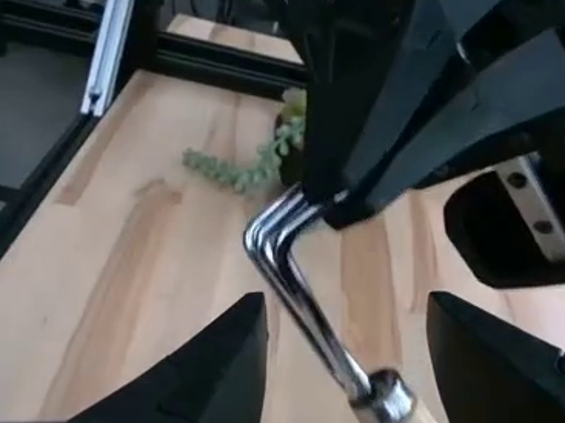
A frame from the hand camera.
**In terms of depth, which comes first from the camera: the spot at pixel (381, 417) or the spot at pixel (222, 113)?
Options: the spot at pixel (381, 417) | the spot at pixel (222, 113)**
the spot at pixel (381, 417)

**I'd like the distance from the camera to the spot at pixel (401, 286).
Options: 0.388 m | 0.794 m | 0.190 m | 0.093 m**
0.388 m

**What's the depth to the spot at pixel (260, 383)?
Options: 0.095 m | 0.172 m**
0.095 m

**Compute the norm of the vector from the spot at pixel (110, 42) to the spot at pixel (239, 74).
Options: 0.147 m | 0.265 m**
0.147 m

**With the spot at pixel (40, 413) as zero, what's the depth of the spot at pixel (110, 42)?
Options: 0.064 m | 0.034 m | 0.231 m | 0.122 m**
0.231 m

